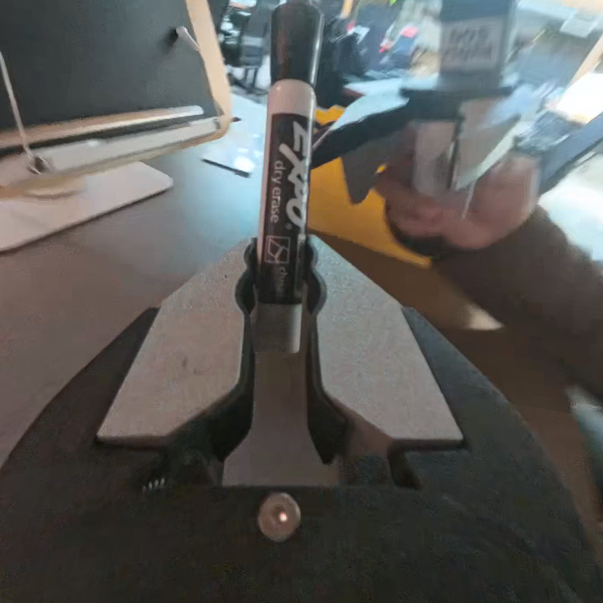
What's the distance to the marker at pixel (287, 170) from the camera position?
11.4 centimeters

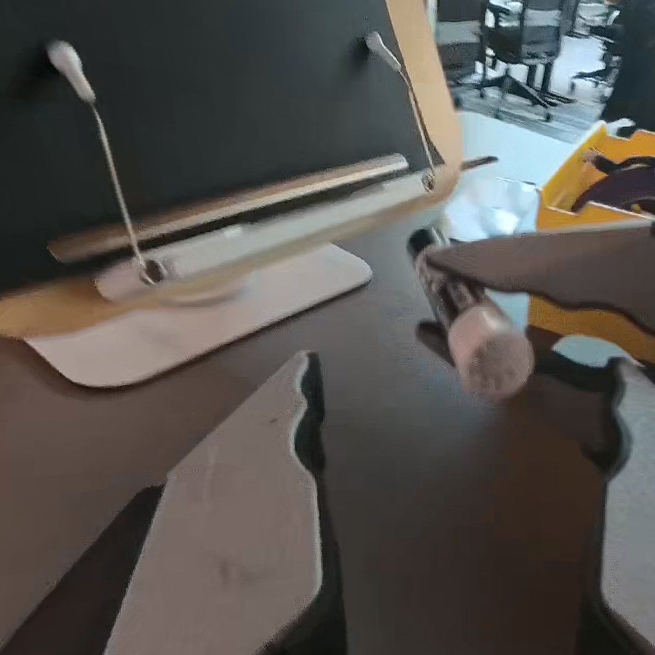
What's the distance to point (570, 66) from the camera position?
487.7 centimeters

